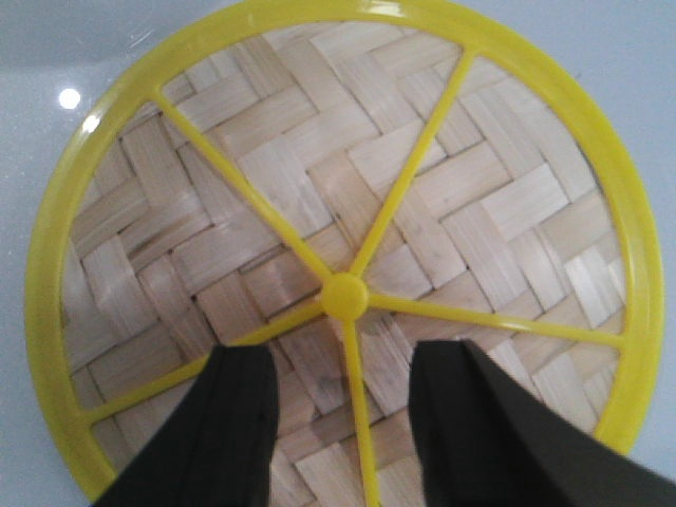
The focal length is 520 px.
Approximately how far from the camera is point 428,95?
0.174 meters

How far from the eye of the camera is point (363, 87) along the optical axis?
0.174 metres

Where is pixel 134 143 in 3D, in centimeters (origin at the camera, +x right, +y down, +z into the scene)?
(-6.8, -3.3, 17.7)

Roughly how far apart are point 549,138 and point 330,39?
0.082 meters

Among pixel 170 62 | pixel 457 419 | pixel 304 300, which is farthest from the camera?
pixel 170 62

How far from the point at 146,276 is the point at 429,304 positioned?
0.297ft

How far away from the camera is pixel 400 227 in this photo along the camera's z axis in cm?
16.2

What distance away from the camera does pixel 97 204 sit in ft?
0.578

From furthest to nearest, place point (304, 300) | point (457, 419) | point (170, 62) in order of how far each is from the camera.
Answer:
point (170, 62), point (304, 300), point (457, 419)

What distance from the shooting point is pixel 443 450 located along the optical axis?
84 mm

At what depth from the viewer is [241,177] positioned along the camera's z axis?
16.6 centimetres

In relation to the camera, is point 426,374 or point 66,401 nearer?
point 426,374

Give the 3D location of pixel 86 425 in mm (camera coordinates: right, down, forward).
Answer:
(-82, 60, 173)

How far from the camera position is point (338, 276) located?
0.153 m

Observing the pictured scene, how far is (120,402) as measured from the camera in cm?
17.0

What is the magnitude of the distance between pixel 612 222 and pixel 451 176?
0.193ft

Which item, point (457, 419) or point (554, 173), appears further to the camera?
point (554, 173)

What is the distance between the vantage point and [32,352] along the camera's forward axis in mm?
177

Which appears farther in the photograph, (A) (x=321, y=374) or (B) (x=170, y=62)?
(B) (x=170, y=62)

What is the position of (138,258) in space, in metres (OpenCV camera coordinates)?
(-0.063, 0.006, 0.169)

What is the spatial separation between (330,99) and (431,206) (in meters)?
0.049

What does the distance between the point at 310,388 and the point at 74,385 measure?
0.260 feet
